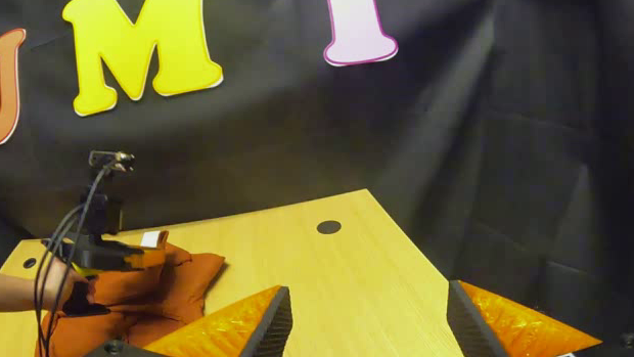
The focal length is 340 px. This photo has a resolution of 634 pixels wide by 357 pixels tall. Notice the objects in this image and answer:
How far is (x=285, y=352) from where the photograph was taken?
1.349 feet

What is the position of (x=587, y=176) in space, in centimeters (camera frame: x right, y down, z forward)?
(60.9, 0.9, 55.8)

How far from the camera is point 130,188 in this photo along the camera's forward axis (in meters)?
0.70

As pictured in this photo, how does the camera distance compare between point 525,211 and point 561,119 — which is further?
point 525,211

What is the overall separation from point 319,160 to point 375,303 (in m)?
0.42

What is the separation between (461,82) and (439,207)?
0.42 m

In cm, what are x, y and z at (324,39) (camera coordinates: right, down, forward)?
(0.8, -34.4, 65.8)

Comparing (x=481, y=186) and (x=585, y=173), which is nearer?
(x=585, y=173)

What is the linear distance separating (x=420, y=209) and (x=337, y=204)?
271 mm

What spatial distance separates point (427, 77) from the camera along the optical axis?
0.75m

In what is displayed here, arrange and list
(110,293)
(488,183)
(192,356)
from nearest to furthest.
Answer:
(192,356) < (110,293) < (488,183)

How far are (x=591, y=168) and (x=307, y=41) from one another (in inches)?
28.58

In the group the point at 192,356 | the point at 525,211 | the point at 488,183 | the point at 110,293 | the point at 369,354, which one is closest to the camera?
the point at 192,356

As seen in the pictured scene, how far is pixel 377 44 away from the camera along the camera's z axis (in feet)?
2.24

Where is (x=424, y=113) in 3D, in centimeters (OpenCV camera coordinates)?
(27.7, -19.1, 79.6)

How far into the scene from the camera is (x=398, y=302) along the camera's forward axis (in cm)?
47.7

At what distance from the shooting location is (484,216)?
852mm

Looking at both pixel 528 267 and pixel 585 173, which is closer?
pixel 585 173

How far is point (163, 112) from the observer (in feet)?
2.09

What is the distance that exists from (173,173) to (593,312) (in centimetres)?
111.2

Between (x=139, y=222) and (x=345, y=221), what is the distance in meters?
0.53

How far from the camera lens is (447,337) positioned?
38.8cm

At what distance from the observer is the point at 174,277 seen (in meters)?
0.56
